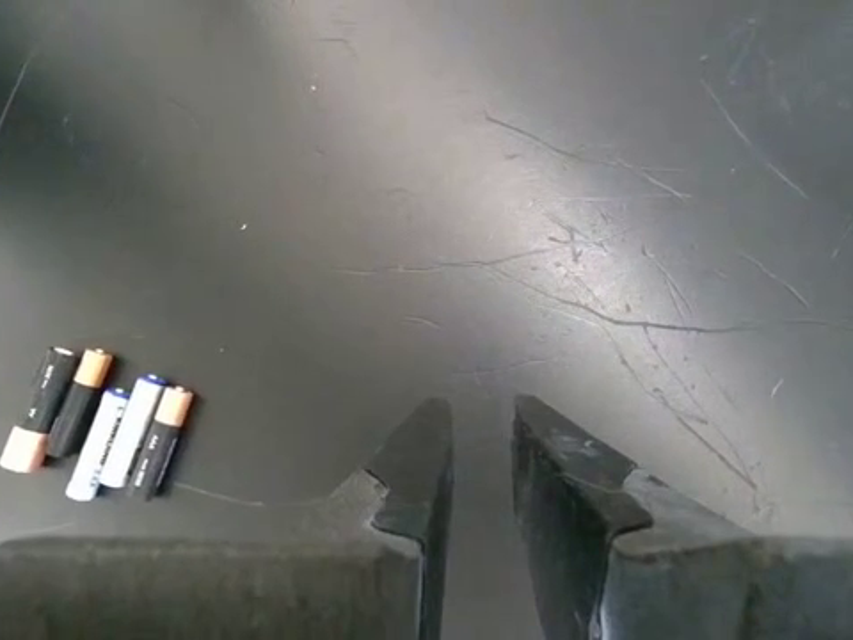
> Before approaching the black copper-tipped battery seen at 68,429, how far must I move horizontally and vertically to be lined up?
151 millimetres to the left; 64 millimetres down
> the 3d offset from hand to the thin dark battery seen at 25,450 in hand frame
166 millimetres to the left; 70 millimetres down; 96 millimetres forward
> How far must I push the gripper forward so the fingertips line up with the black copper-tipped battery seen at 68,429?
102 millimetres
